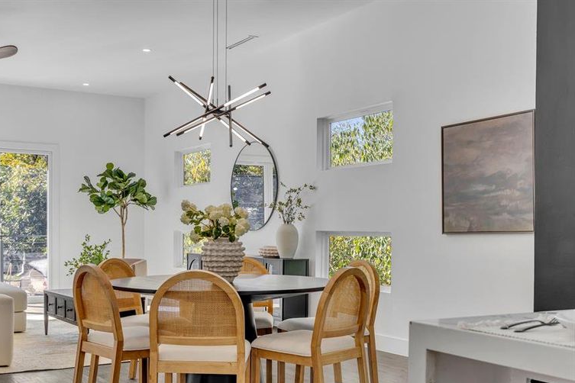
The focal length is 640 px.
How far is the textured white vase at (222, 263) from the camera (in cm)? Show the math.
Edge pixels: (227, 238), (227, 281)
Actual size ≈ 24.8 cm
Apparent size = 281 - 238 = 43 px
Distance = focal length * actual size / apparent size = 640 * 24.8 / 43 = 369.1 cm
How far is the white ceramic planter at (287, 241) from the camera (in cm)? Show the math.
Edge pixels: (287, 223), (287, 258)
Actual size ≈ 34.0 cm
Apparent size = 258 - 223 = 35 px
Distance = focal length * actual size / apparent size = 640 * 34.0 / 35 = 621.7 cm
